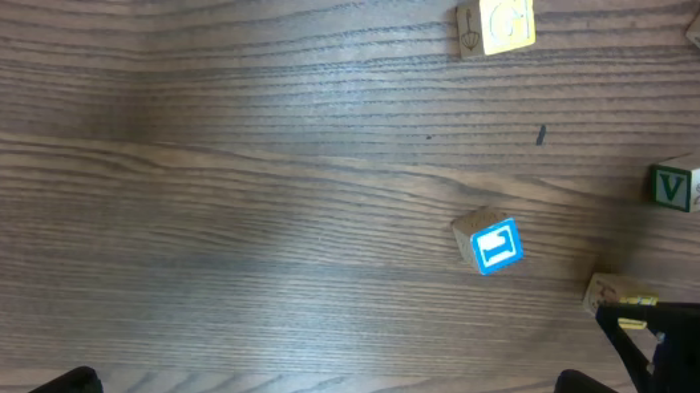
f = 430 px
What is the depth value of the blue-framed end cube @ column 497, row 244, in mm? 276
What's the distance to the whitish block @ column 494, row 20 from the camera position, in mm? 232
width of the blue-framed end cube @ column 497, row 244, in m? 0.031
